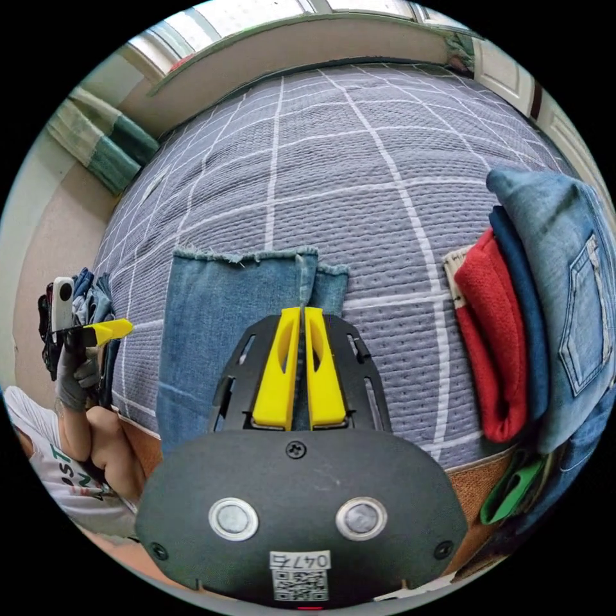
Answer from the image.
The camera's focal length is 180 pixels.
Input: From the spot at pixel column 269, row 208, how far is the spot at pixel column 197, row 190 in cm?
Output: 22.1 cm
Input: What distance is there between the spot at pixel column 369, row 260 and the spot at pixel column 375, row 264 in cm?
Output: 0.7 cm
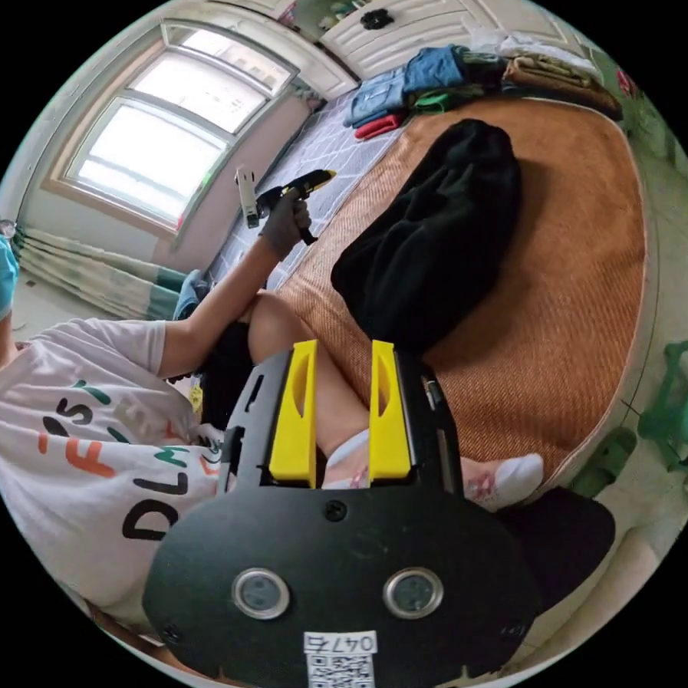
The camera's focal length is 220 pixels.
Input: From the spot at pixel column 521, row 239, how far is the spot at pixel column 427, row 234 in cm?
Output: 13.2 cm
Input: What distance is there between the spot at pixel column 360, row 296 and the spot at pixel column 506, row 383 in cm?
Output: 21.2 cm
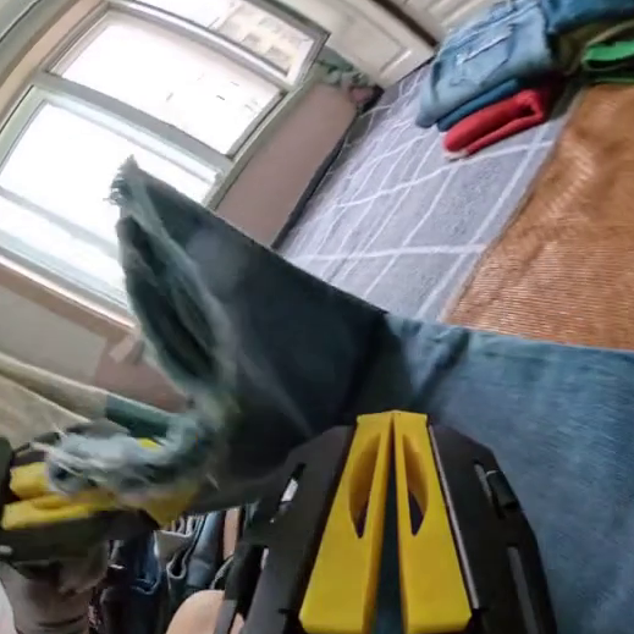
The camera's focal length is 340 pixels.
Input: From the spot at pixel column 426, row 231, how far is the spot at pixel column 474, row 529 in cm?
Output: 44.7 cm
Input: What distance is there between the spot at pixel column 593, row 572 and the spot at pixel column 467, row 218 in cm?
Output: 38.7 cm
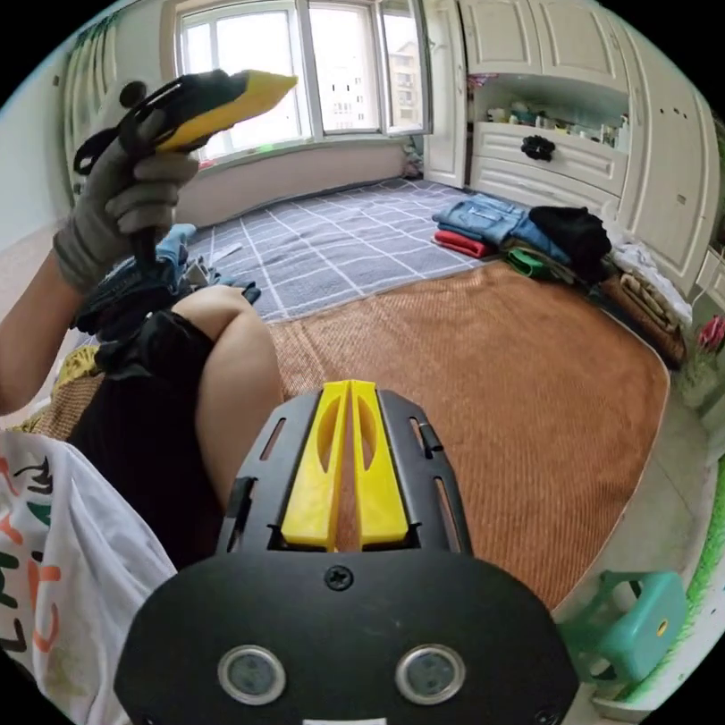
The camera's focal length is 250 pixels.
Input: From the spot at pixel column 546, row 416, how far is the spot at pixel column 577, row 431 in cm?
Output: 5.8 cm
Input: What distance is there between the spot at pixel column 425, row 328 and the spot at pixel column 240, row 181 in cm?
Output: 160.7 cm
